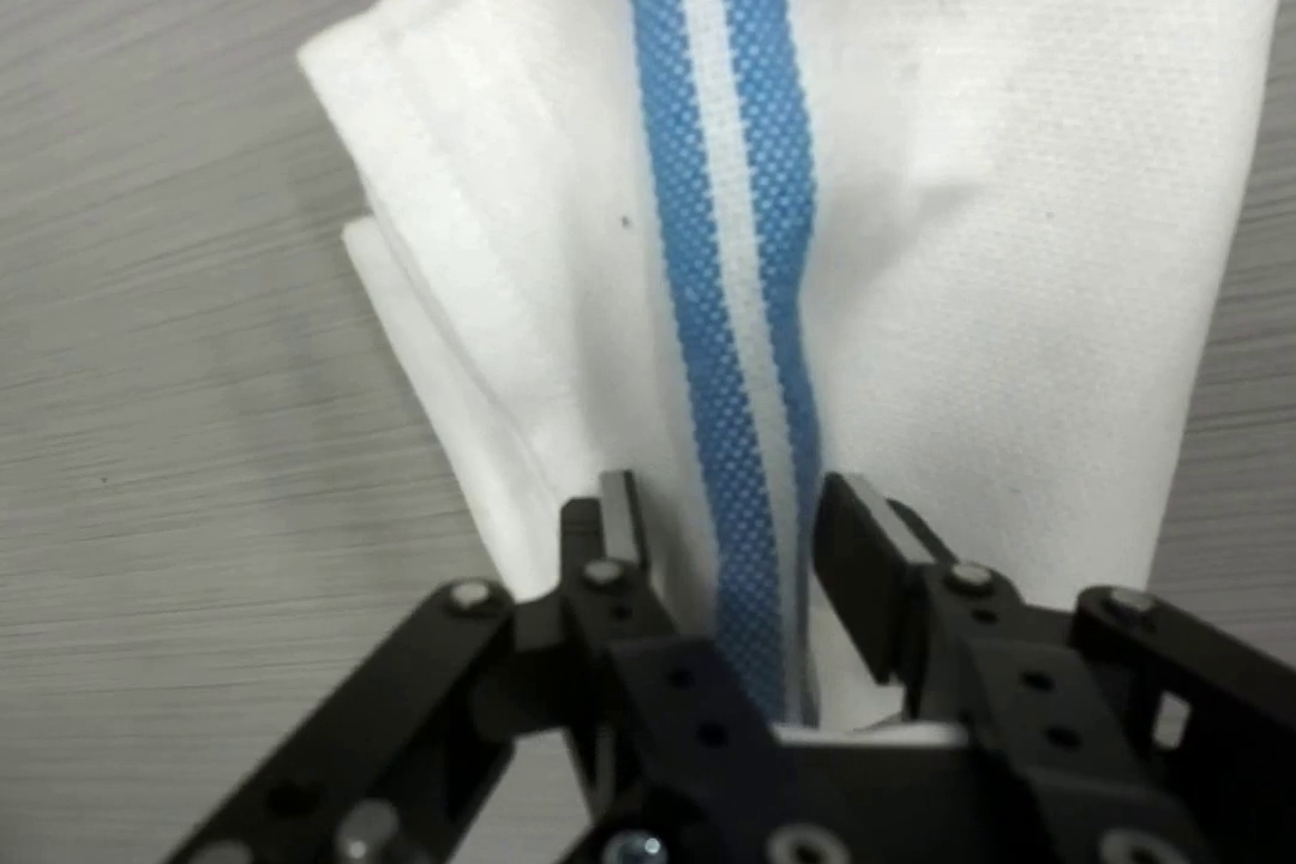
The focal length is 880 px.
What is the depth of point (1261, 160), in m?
0.145
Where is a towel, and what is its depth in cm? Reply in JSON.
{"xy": [775, 241], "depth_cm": 13.5}
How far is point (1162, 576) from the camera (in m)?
0.177
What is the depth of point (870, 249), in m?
0.147
